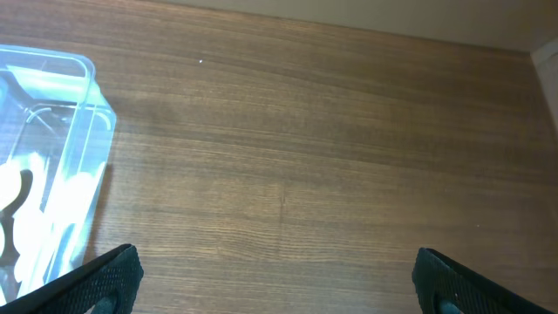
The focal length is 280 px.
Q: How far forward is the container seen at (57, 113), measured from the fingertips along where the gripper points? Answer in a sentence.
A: For the fingertips to be even with the container, the arm must advance 28.0 centimetres.
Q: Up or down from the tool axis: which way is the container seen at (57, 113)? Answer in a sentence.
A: For pointing at the container seen at (57, 113), the required vertical shift in the gripper's own frame is down.
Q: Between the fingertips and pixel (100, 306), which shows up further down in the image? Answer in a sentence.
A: In the image, pixel (100, 306) appears further down.
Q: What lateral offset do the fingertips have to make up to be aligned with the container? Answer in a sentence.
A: In the left-right direction, the container is displaced from the claw by 28.6 centimetres left.
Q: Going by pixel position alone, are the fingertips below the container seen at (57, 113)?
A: Yes.
